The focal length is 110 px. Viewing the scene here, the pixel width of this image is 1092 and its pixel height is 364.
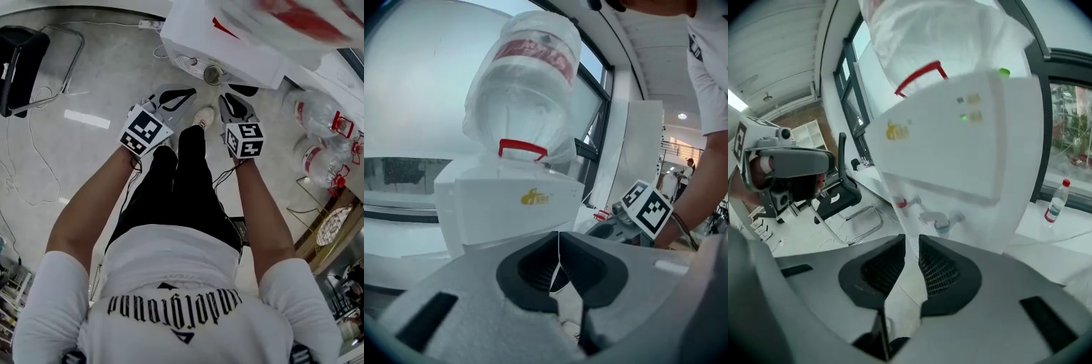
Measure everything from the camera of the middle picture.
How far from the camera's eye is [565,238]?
89mm

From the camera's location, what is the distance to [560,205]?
0.231 metres

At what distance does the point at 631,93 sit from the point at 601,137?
0.835 m

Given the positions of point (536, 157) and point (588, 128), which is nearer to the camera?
point (536, 157)

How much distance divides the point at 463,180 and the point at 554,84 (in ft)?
0.780

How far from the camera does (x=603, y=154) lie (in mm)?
1241

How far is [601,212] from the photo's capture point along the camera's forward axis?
3.033 ft

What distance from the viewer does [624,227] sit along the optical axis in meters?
0.151

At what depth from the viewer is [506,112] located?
172 millimetres

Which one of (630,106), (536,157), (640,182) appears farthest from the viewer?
(630,106)

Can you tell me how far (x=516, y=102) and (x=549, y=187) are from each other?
170mm

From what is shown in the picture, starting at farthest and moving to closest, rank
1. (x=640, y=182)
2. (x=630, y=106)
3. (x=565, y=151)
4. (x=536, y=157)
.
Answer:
(x=630, y=106)
(x=565, y=151)
(x=536, y=157)
(x=640, y=182)

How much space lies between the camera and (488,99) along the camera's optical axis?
6.39 inches

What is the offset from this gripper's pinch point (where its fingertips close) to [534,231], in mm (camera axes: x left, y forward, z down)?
(45, 96, 50)

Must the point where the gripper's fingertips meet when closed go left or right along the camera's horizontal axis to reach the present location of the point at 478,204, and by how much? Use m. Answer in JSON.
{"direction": "left", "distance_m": 0.111}

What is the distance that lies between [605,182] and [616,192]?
180mm

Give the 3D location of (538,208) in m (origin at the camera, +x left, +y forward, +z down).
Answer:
(0.014, 0.195, 0.048)

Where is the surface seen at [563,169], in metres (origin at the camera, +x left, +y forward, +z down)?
(-0.212, 1.292, -0.162)

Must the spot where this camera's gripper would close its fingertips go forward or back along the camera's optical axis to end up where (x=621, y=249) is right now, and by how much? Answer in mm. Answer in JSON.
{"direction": "back", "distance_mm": 53}

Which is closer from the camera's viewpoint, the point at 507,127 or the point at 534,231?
the point at 507,127

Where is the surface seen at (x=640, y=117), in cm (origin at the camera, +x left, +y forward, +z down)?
(-107.4, 84.7, -76.3)

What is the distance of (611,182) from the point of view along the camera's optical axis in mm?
1139

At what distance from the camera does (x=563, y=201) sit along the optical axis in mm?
233

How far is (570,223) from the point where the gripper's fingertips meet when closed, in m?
0.188

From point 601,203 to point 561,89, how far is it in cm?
132.4

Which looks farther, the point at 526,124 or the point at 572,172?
the point at 572,172

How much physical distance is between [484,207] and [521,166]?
0.367ft
